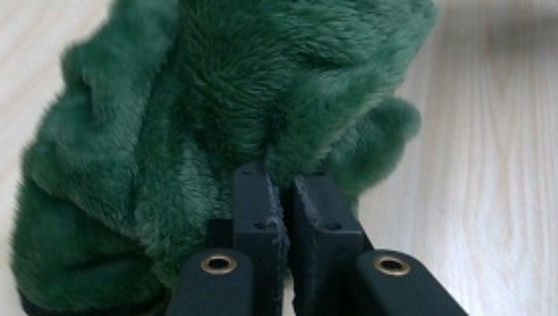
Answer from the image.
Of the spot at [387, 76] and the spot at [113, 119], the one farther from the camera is the spot at [113, 119].
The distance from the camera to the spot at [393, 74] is 9.9 centimetres.
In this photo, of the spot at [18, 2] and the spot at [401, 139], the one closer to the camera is the spot at [401, 139].
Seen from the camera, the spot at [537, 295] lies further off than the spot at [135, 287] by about 3.2 centimetres.
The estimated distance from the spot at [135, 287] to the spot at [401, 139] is 10.1 centimetres.
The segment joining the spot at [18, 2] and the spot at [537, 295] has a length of 33.9 centimetres.
